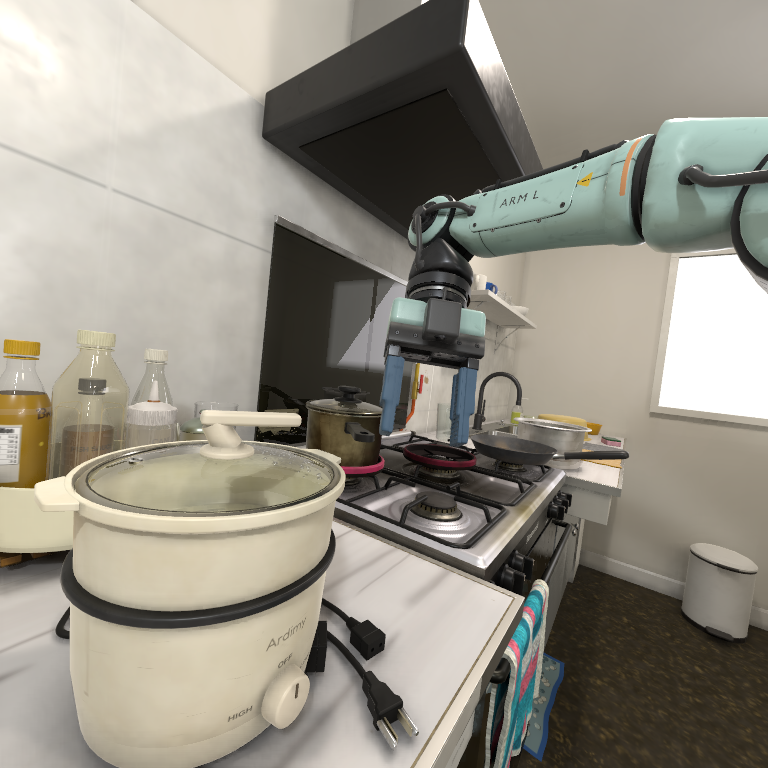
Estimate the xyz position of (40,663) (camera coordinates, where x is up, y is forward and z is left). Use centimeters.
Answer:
(-22.0, 28.0, 27.0)

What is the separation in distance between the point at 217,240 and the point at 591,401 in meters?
2.33

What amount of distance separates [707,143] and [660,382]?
234.9 centimetres

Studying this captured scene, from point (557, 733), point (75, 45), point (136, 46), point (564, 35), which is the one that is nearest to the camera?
point (75, 45)

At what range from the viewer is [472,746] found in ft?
1.80

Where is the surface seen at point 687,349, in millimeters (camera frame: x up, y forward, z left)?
(196, 2021, -1725)

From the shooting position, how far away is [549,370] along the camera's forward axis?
243.7 cm

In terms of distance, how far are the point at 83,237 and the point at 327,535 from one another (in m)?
0.62

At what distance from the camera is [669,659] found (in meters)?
1.53

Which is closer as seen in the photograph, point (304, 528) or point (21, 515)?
point (304, 528)

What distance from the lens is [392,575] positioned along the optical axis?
1.483ft

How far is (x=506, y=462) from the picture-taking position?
1.00 metres

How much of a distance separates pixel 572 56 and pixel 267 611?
7.087ft

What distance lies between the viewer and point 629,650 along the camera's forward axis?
1.56m

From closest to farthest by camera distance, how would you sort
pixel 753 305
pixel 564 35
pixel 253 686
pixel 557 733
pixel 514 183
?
pixel 253 686, pixel 514 183, pixel 557 733, pixel 564 35, pixel 753 305

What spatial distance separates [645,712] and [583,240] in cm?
178.7

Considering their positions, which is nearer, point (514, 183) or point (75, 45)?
point (514, 183)

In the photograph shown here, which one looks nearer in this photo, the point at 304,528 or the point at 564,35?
the point at 304,528

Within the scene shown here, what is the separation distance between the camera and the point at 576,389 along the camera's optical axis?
2341 mm

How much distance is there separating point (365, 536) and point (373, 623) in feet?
0.61

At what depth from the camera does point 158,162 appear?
62.4cm

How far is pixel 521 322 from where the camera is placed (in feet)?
6.62

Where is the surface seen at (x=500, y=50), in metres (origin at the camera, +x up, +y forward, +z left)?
(1.408, 1.502, -0.492)
